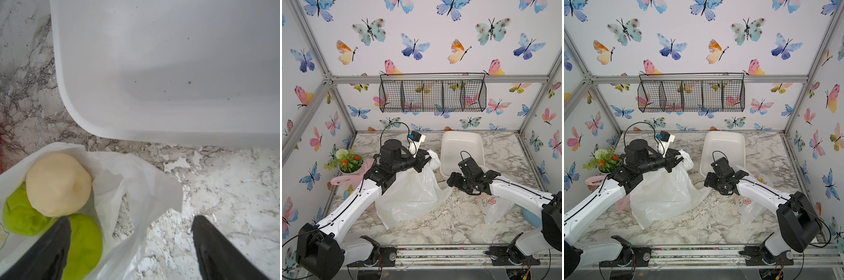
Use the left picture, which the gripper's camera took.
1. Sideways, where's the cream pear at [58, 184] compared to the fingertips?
Left: 3 inches
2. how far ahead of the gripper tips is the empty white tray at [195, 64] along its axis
4 inches
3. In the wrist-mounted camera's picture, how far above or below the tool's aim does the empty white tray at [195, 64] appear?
Up: 3 inches
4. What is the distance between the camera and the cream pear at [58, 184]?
6 inches
